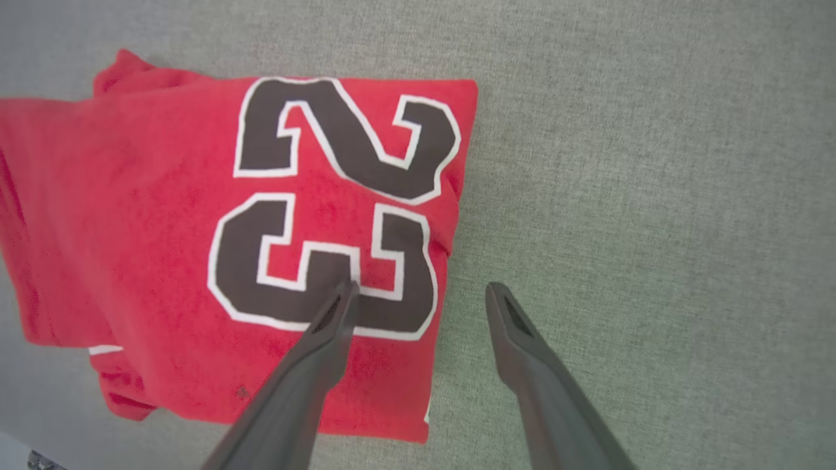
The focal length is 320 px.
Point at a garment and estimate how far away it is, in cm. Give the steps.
Location: (207, 193)
Endpoints: (210, 420), (240, 79)
Size in pixels = sqrt((240 - 210)^2 + (420 - 79)^2) = 342 px
Physical size: about 12.3 cm
Depth = focal length * physical size / size in pixels = 320 * 12.3 / 342 = 11.5 cm
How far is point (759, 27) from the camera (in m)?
0.14
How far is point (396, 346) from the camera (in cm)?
10.3
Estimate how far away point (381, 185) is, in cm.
10.1
